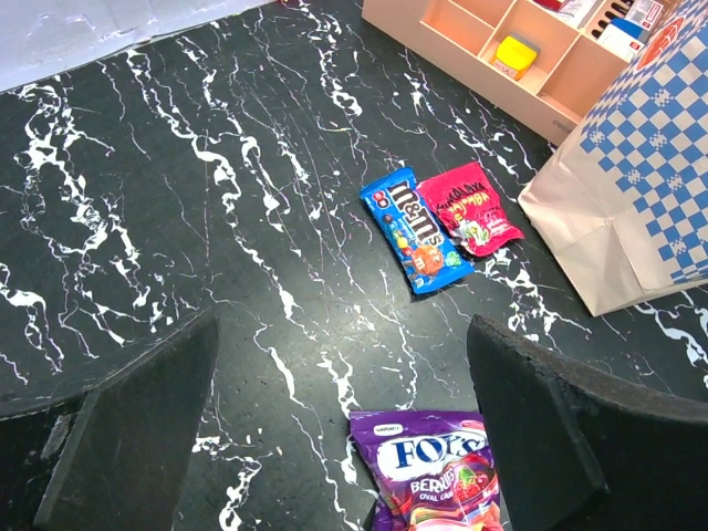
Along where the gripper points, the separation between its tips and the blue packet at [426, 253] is 21.0 cm.
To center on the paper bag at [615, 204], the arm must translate right.
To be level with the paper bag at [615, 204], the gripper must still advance 21.7 cm.
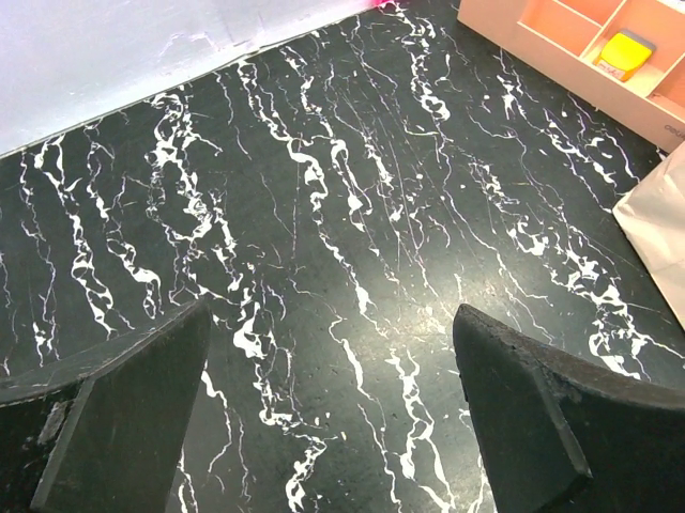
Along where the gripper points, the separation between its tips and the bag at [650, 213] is 21.4 cm.
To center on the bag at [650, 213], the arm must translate right.
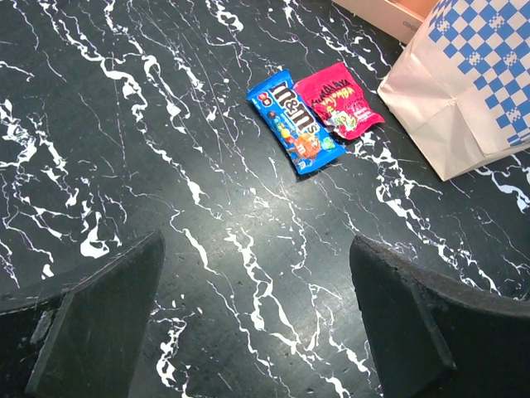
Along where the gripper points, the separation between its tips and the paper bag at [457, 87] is 24.2 cm.
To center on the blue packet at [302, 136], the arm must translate right.
